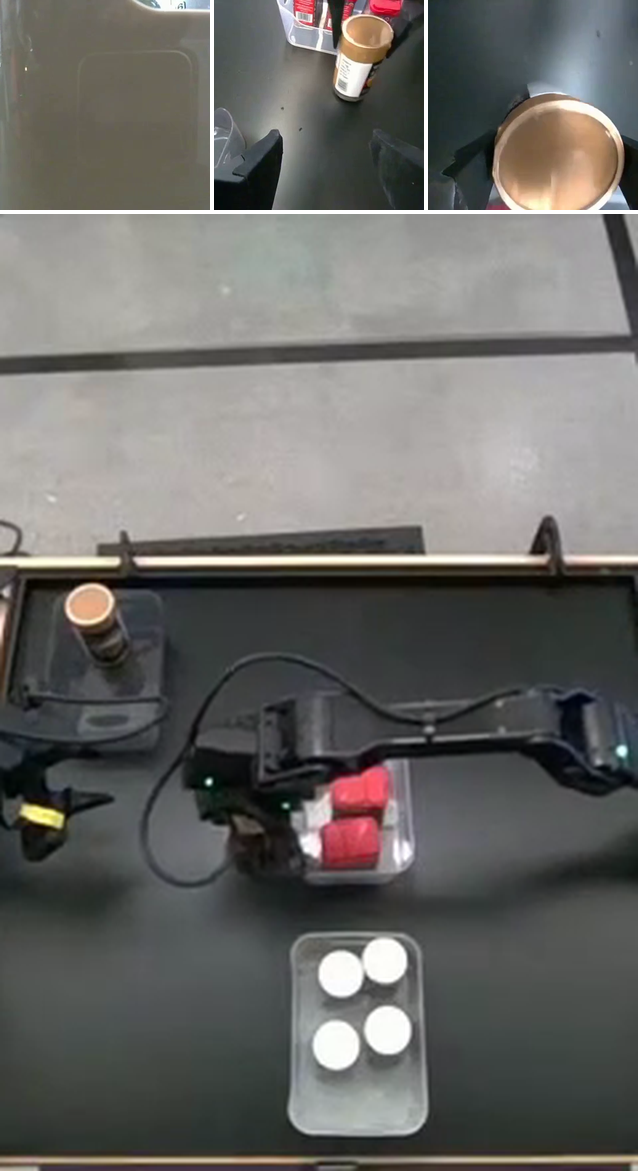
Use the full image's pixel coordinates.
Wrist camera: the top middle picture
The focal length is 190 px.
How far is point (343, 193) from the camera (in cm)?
25.4
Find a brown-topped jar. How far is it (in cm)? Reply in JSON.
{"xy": [359, 57], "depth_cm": 20.9}
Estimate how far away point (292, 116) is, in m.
0.29
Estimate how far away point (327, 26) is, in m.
0.34
